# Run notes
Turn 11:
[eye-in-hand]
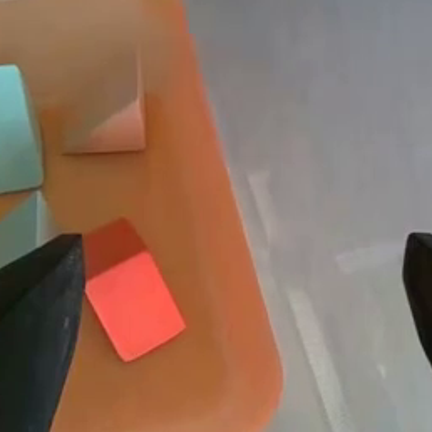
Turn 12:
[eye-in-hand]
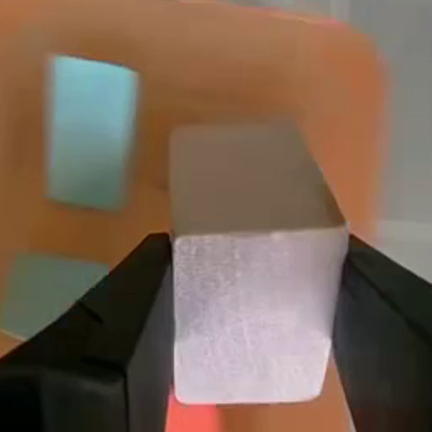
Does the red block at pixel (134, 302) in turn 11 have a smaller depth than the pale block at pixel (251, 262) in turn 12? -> No.
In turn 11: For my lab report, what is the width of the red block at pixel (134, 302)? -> About 0.030 meters.
